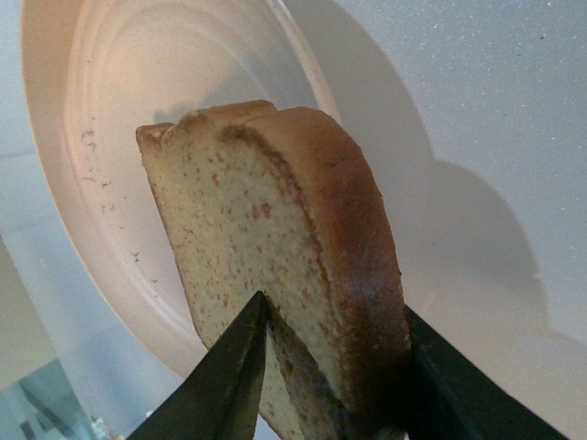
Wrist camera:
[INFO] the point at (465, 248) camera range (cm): 12.1
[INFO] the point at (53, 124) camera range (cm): 21.4
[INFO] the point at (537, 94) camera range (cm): 9.6
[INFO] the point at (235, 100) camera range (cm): 14.7
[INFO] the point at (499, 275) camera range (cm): 11.7
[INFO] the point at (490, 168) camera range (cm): 10.9
